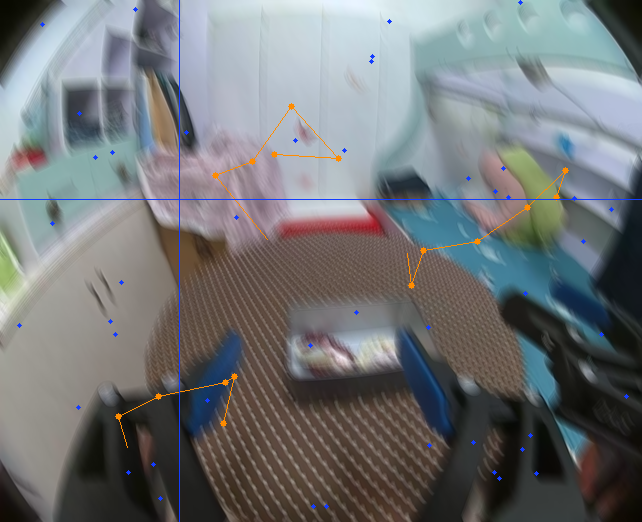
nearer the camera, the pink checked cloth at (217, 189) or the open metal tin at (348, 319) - The open metal tin
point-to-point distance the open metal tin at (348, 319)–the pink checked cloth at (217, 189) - 33.4 inches
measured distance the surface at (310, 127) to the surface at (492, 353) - 65.4 inches
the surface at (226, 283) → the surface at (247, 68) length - 62.4 inches
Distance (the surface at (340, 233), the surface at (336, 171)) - 50.1 inches
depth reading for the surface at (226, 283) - 16.6 inches
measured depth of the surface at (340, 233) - 22.9 inches
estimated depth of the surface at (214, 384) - 3.1 inches
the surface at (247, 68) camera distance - 46.6 inches
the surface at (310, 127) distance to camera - 58.8 inches
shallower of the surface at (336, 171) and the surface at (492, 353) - The surface at (492, 353)
